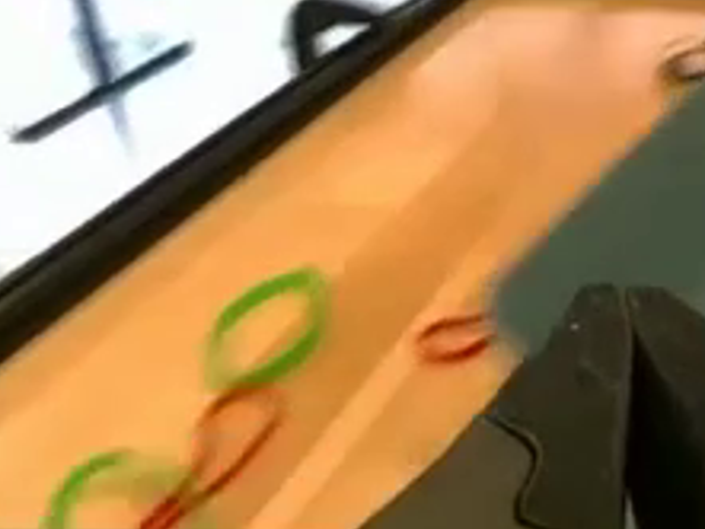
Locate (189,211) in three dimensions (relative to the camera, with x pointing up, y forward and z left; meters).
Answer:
(0.027, 0.520, 0.077)

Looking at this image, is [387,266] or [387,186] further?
[387,186]

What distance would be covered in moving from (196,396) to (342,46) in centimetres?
33.5

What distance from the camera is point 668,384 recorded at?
8.4 centimetres

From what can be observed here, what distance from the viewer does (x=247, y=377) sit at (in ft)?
1.304

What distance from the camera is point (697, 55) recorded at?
59.7 centimetres

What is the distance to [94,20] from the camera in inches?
128.85

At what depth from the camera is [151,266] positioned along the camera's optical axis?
0.483 metres

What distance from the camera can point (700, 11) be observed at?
0.674 metres

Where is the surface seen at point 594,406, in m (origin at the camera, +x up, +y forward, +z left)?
(-0.010, 0.076, -0.018)

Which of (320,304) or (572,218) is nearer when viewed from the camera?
(572,218)

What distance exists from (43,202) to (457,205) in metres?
2.259

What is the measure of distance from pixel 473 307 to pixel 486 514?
35.5 centimetres

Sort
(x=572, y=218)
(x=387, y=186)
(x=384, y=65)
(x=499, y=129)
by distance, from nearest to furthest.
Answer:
(x=572, y=218)
(x=387, y=186)
(x=499, y=129)
(x=384, y=65)

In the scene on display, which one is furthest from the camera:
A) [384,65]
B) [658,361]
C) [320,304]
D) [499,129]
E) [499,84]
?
[384,65]

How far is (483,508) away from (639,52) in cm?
60.6

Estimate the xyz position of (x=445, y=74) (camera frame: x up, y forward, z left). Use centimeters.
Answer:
(11.8, 63.7, -5.8)

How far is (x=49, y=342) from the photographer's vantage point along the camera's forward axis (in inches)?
17.34

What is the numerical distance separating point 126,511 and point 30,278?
0.144 m

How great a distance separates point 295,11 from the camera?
2.271ft

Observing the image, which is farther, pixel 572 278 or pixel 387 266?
pixel 387 266

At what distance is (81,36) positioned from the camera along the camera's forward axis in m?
3.278

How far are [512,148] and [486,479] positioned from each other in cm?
47.9
